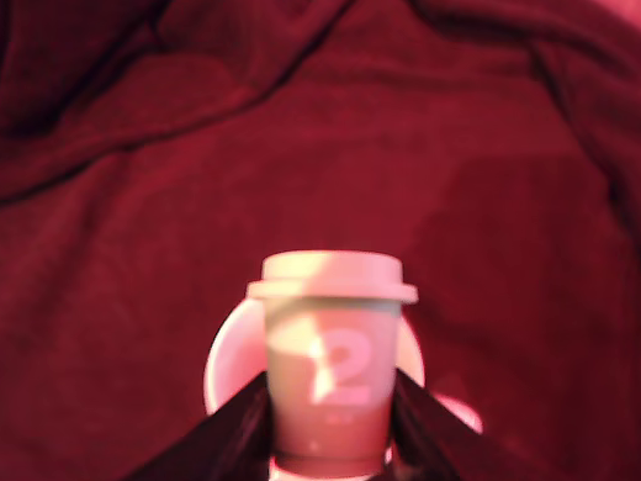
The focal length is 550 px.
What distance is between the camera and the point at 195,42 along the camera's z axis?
1.307ft

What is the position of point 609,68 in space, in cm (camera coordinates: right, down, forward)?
(19.3, -11.5, 38.4)

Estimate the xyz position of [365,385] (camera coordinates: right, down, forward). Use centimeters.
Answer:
(0.9, 2.8, 10.5)

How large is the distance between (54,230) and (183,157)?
9.1 centimetres

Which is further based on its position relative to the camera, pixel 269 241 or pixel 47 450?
pixel 269 241

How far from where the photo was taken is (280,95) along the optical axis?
396 millimetres

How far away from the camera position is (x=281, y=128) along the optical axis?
1.245ft

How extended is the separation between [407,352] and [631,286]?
0.172 metres

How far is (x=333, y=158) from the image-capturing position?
36.7 centimetres

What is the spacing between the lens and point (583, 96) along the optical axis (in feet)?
1.251

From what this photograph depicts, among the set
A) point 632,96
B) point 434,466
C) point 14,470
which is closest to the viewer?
point 434,466

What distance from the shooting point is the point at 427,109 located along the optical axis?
0.390 m

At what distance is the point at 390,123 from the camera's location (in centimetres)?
38.3

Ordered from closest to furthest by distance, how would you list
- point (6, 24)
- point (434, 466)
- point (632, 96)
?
point (434, 466) < point (6, 24) < point (632, 96)

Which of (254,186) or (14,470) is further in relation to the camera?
(254,186)

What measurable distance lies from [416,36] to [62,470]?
36.1 centimetres

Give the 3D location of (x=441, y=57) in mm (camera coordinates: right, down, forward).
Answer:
(87, -132, 411)

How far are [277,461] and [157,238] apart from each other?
243mm

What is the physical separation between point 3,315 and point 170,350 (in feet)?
0.308

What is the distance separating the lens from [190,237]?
333 millimetres

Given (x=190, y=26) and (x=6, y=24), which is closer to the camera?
(x=6, y=24)

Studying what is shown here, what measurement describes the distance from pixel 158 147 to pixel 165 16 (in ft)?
0.299

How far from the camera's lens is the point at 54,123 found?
0.361m
